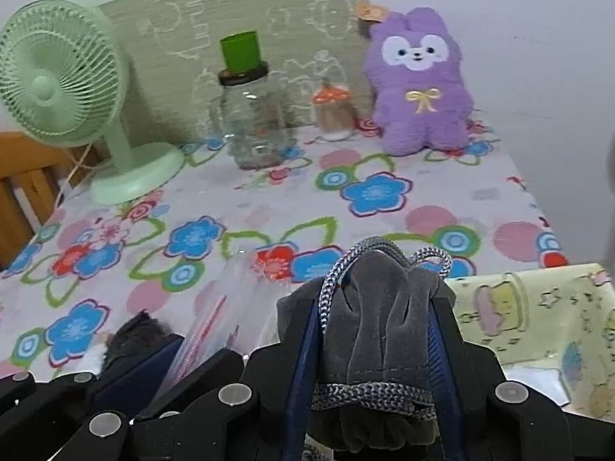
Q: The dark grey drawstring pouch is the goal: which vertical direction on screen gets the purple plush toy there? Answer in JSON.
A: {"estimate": "down"}
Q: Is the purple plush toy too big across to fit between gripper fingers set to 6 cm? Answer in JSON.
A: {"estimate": true}
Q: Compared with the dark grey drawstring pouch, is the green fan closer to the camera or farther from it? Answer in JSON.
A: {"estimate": "farther"}
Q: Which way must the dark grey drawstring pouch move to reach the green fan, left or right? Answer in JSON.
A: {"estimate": "left"}
